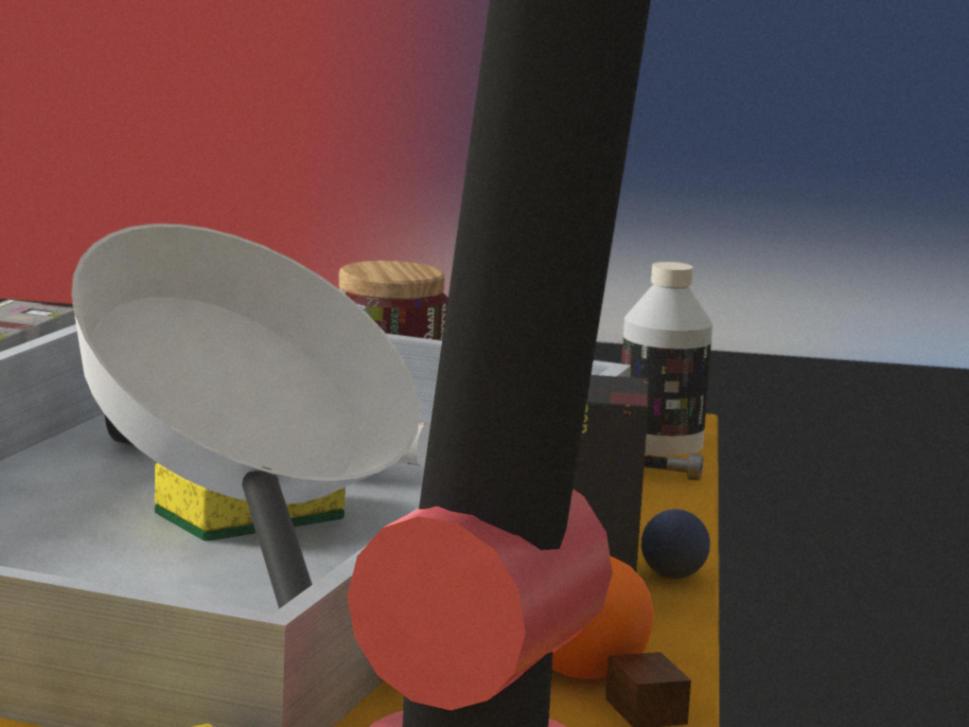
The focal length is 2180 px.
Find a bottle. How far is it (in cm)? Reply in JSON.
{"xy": [671, 360], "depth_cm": 160.9}
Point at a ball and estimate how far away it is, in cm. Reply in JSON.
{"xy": [675, 543], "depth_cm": 132.9}
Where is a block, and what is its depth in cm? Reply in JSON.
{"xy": [647, 690], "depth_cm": 111.5}
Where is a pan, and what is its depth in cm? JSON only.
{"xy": [240, 374], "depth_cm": 143.1}
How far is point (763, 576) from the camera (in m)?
4.05
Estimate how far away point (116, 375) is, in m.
1.37
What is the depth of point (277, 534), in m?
1.24
